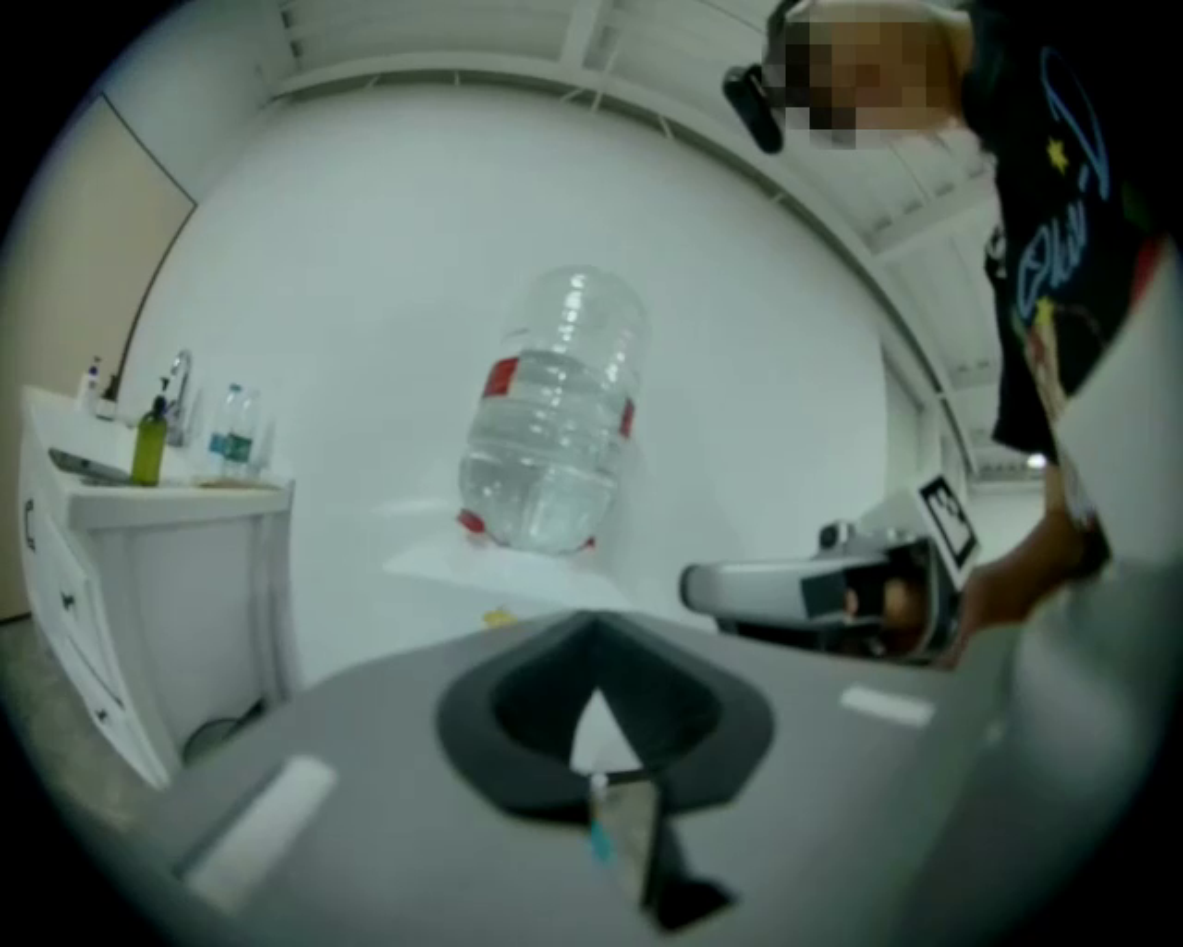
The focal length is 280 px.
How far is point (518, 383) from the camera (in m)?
0.35
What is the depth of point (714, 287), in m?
0.78
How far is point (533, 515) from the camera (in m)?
0.35
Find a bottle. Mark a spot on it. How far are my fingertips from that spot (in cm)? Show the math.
Where the fingertips would meet: pixel (613, 601), depth ≈ 11.0 cm
Bottle: pixel (551, 426), depth ≈ 34.3 cm
Ahead = object depth - fingertip depth = 34.3 - 11.0 = 23.3 cm
Right of the fingertips ≈ -6.2 cm
Down from the fingertips ≈ -11.2 cm
Straight-line distance = sqrt(ahead^2 + right^2 + down^2) = sqrt(23.3^2 + (-6.2)^2 + (-11.2)^2) = 26.6 cm
